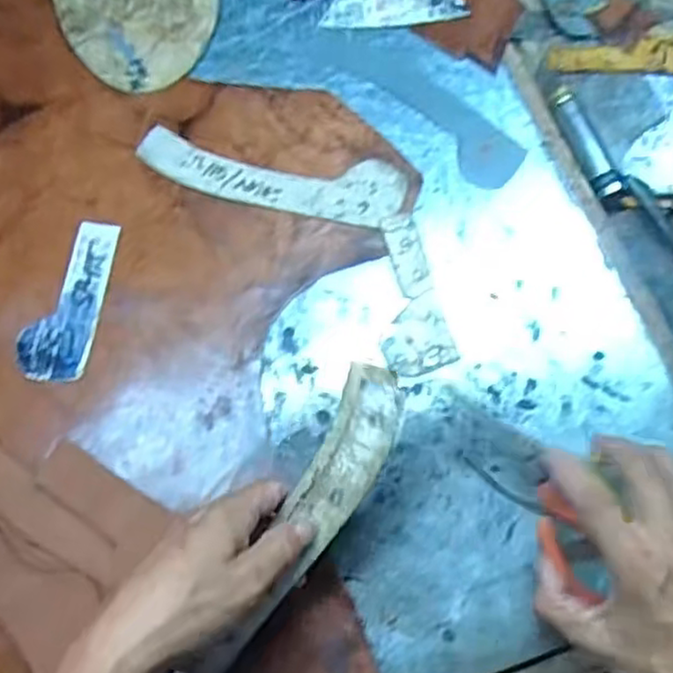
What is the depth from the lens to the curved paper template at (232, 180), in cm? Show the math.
Opposite edges: (136, 154), (405, 197)
Actual size parallel to the image plane ≈ 21.1 cm
Apparent size = sqrt((405 - 136)^2 + (197 - 154)^2) = 272 px
Focal length ≈ 710 px
Distance = focal length * actual size / apparent size = 710 * 21.1 / 272 = 55.1 cm
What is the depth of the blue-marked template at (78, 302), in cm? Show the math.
Opposite edges: (85, 221), (44, 381)
Actual size parallel to the image plane ≈ 12.1 cm
Apparent size = sqrt((85 - 44)^2 + (381 - 221)^2) = 165 px
Distance = focal length * actual size / apparent size = 710 * 12.1 / 165 = 52.1 cm
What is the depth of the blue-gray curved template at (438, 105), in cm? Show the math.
Opposite edges: (320, 28), (510, 178)
Actual size parallel to the image plane ≈ 19.5 cm
Apparent size = sqrt((510 - 320)^2 + (178 - 28)^2) = 242 px
Distance = focal length * actual size / apparent size = 710 * 19.5 / 242 = 57.2 cm
